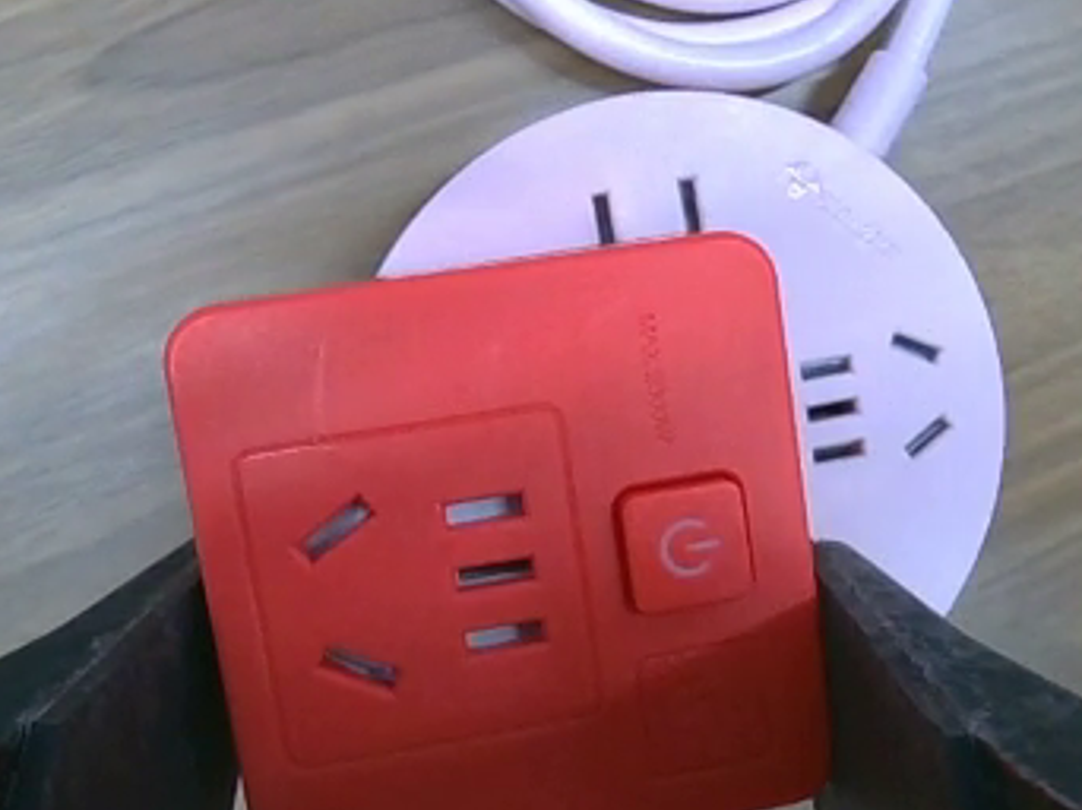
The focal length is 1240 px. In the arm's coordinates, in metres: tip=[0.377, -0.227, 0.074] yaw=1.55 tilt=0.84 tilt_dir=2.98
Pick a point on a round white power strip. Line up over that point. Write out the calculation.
Round white power strip: pixel (884, 311)
Going straight down, the gripper lands at: (532, 560)
Error right in the picture ~ 0.055 m
Error up in the picture ~ 0.031 m
Picture right, in the arm's axes = (cos(yaw), sin(yaw)) = (cos(1.55), sin(1.55)) = (0.021, 1.000)
Picture up, in the arm's axes = (-sin(yaw), cos(yaw)) = (-1.000, 0.021)
Move = error right * picture right + error up * picture up = 0.055 * (0.021, 1.000) + 0.031 * (-1.000, 0.021) = (-0.030, 0.056) m
Goal = tip + move = (0.377, -0.227) + (-0.030, 0.056) = (0.347, -0.171) m
Length of the move = sqrt((-0.030)**2 + 0.056**2) = 0.064 m
Already lined up (within 0.02 m)? 0.064 >= 0.02, so no
